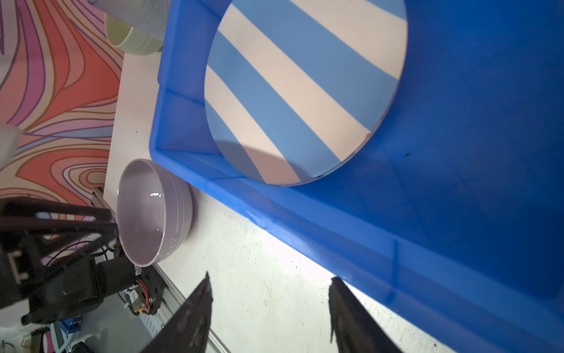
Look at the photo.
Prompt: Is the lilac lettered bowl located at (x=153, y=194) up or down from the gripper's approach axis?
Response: Down

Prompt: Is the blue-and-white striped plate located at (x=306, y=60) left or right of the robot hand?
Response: Right

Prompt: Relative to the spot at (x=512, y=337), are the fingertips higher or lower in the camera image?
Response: Higher

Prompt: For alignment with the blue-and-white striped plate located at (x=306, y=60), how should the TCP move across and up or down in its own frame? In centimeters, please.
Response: Right: 3.5 cm; up: 9.4 cm

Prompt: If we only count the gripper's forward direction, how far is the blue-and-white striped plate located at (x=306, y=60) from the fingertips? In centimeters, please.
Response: Around 14.2 cm

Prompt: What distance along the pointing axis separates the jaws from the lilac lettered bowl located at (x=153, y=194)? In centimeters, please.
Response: Around 27.3 cm

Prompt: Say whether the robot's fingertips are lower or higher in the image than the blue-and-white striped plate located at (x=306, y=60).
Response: Lower

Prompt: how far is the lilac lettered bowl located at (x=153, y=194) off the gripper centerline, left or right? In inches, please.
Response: Left: 8.9 in

